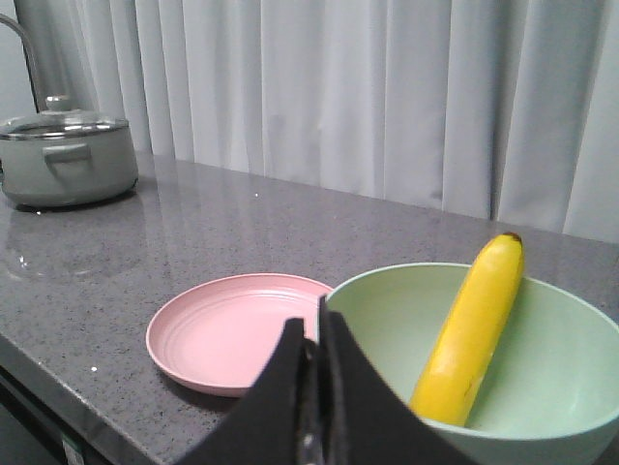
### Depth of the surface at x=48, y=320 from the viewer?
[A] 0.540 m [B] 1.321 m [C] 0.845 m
[A] 0.540 m

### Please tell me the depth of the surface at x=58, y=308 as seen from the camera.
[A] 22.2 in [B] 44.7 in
[A] 22.2 in

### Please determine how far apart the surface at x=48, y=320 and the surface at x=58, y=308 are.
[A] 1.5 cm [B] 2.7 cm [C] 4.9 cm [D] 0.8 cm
[B] 2.7 cm

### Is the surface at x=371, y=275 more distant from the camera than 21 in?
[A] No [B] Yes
[A] No

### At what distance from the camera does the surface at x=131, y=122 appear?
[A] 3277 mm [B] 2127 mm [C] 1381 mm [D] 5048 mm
[C] 1381 mm

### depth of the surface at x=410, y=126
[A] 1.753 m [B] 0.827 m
[B] 0.827 m

